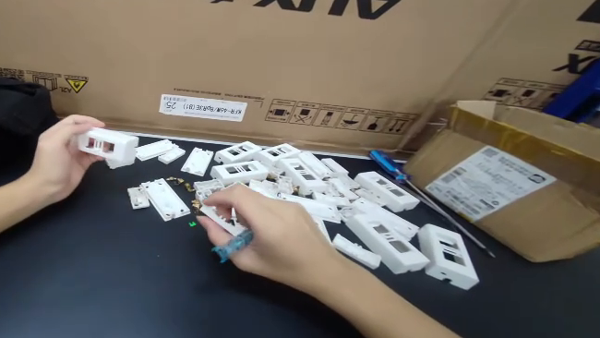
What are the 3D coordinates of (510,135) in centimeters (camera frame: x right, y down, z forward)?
(23.7, -6.4, 47.9)

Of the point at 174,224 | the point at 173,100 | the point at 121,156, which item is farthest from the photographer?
the point at 173,100

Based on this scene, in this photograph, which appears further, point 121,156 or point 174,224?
point 174,224

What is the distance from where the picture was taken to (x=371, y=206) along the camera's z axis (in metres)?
0.498

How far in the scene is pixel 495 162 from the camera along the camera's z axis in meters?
0.515

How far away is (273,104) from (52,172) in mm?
356

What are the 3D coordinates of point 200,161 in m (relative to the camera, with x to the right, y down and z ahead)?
(-0.148, -0.009, 0.451)

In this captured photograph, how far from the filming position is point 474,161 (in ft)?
1.744

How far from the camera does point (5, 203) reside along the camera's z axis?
8.38 inches

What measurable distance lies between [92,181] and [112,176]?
3.0 cm

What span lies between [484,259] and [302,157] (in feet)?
0.835

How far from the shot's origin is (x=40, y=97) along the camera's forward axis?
0.275m

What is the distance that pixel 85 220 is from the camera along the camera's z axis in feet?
0.944

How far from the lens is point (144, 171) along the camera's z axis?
0.388 metres

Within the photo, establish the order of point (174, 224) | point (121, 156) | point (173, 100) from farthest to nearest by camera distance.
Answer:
point (173, 100) > point (174, 224) > point (121, 156)

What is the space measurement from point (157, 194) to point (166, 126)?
198 mm

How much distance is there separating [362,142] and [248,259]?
41.8 cm

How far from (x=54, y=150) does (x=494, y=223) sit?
1.856 feet

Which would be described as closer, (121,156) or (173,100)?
(121,156)

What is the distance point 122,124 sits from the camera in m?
0.443

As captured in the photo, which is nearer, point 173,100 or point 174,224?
point 174,224

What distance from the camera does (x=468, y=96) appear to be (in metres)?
0.588

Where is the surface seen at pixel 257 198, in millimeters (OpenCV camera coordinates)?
(-35, 33, 264)
